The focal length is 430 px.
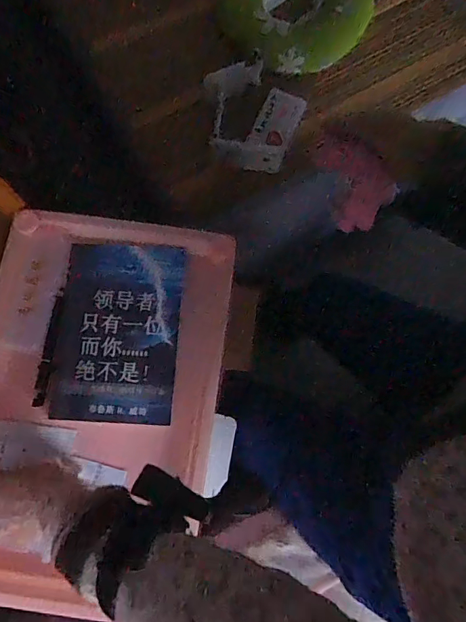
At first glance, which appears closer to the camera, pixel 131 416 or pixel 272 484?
pixel 131 416

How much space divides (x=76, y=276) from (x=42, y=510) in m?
0.259

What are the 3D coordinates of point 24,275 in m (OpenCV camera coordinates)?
(-0.242, -0.041, 0.502)

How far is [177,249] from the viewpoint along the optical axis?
1.707ft

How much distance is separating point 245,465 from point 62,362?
29.4 cm

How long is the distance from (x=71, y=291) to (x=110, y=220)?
0.097 meters

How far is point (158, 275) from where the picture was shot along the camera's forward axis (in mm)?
519

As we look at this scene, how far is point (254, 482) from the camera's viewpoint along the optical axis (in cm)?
61.1

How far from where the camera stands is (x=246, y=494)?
1.981 feet

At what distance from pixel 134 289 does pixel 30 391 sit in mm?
166

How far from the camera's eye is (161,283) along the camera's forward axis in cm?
51.9

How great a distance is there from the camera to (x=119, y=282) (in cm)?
51.8

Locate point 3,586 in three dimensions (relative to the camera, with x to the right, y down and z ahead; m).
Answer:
(-0.238, 0.286, 0.448)

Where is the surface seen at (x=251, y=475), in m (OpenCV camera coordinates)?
(0.026, 0.234, 0.614)

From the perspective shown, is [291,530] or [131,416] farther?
[291,530]

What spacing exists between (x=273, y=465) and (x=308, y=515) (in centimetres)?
7.9

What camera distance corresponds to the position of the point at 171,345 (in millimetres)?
506

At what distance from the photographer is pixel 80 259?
523 mm

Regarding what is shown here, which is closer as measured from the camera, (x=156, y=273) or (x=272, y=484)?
(x=156, y=273)

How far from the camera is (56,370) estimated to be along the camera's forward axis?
0.498 meters

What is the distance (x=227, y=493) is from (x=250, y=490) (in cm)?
3.2
